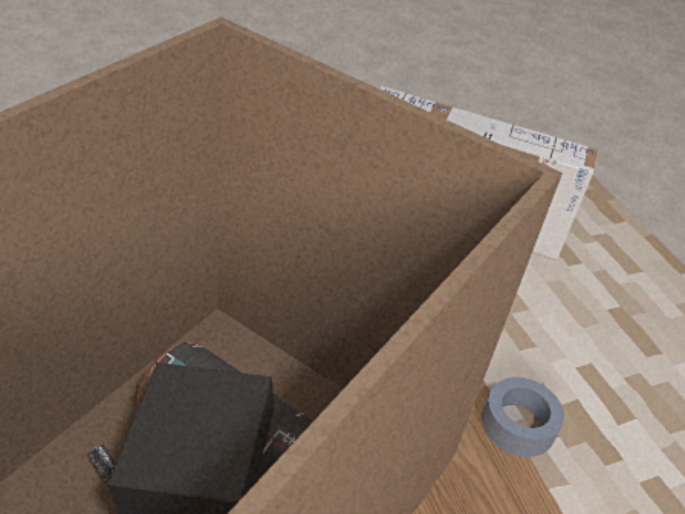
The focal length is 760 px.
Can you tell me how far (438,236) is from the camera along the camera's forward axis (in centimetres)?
39.1

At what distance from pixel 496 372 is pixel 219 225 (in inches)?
8.61

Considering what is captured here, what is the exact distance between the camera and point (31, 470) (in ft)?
1.437

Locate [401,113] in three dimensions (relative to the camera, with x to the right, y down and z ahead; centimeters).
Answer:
(2.8, -6.8, 36.5)

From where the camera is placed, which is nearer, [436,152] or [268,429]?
[436,152]

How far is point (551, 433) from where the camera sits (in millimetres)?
481

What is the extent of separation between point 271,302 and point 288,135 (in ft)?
0.432

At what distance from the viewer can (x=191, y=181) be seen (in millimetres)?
447

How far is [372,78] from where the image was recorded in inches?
81.69

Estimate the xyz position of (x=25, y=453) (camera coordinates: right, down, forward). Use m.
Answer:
(-0.181, 0.112, 0.437)

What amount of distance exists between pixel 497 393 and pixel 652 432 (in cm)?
11.4

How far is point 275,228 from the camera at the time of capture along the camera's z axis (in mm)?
463

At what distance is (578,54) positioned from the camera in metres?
2.346

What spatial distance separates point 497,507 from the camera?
0.460 metres

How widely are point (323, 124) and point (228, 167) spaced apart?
3.42 inches
